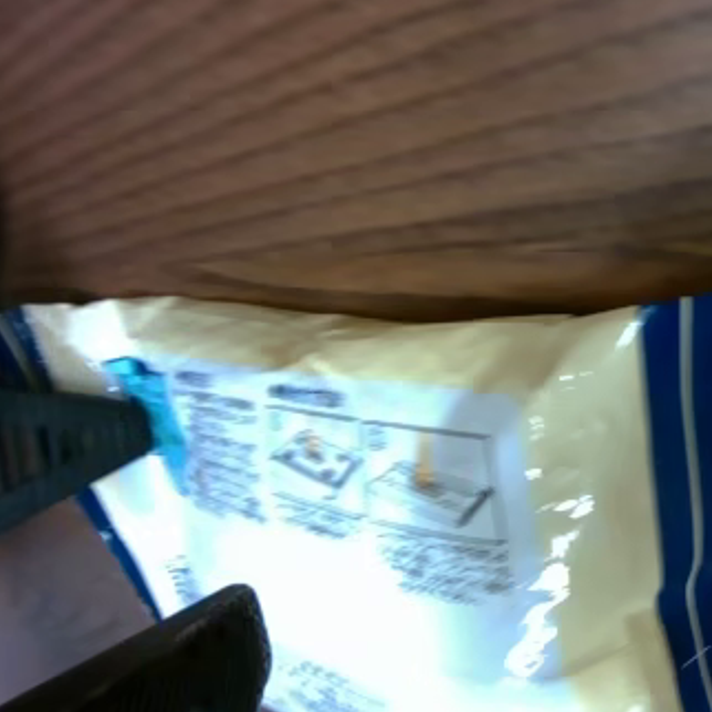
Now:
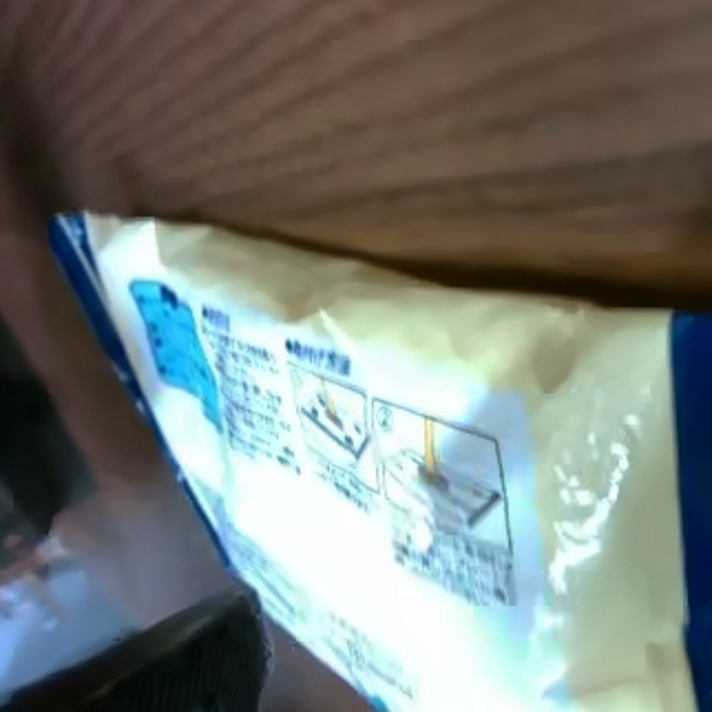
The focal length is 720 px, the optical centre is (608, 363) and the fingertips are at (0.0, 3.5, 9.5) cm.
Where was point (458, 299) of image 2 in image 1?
[446, 329]
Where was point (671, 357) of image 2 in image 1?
[641, 341]
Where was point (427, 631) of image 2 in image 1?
[416, 648]
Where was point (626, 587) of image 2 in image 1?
[611, 560]
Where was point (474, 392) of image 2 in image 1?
[464, 400]
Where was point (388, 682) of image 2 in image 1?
out of view
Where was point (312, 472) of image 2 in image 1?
[278, 518]
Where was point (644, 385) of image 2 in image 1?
[619, 369]
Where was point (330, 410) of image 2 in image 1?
[310, 446]
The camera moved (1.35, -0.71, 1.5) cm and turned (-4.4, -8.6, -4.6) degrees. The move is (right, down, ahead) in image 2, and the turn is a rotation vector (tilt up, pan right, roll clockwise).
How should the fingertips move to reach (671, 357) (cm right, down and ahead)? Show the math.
In image 1: (641, 341)
Lens distortion: small
Without the rotation = (641, 341) rotated by (4.4, 8.6, 4.6) degrees = (755, 292)
Shift in x = 755 - 671 = 84 px
Pixels from centre = 755 - 608 = 147 px
Depth = (focal length * move right - pixels from centre * move ahead) / shift = (720 * 1.35 - 147 * 1.5) / 84 = (972 - 220.5) / 84 = 751.5 / 84 = 8.9 cm
Right of the camera = (x - centre x) * depth / focal length = (671 - 608) * 8.9 / 720 = 0.8 cm
Down from the camera = (y - centre y) * depth / focal length = (357 - 363) * 8.9 / 720 = -0.1 cm
From the fingertips = (right, down, depth) - fingertips = (0.8, -0.1, 8.9) - (0.0, 3.5, 9.5) = (0.8, -3.6, -0.6) cm
Between the fingers? no
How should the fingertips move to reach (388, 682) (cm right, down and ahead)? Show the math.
In image 1: out of view, so can't triangulate
Depth ~ 18.0 cm
Right of the camera = (x - centre x) * depth / focal length = (388 - 608) * 18.0 / 720 = -5.5 cm
Down from the camera = (y - centre y) * depth / focal length = (682 - 363) * 18.0 / 720 = 8.0 cm
From the fingertips = (right, down, depth) - fingertips = (-5.5, 8.0, 18.0) - (0.0, 3.5, 9.5) = (-5.5, 4.5, 8.5) cm
Between the fingers? no
